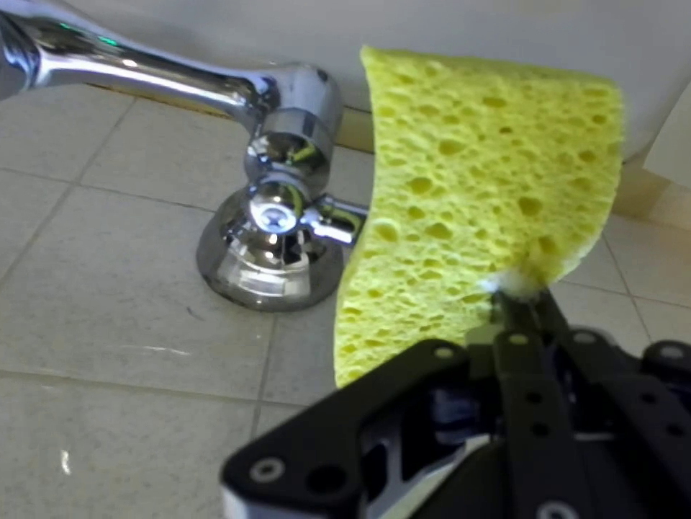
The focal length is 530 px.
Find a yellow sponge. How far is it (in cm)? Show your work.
Location: (499, 132)
Edge pixels: (368, 218), (595, 240)
Apparent size = √((595 − 368)² + (240 − 218)²) = 228 px
Physical size ≈ 6.2 cm
Depth = focal length × physical size ÷ apparent size = 530 × 6.2 ÷ 228 = 14.4 cm
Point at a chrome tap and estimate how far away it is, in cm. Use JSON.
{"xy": [32, 45], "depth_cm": 17.2}
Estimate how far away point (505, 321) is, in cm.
14.2
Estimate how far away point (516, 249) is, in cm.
14.4
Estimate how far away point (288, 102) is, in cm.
19.2
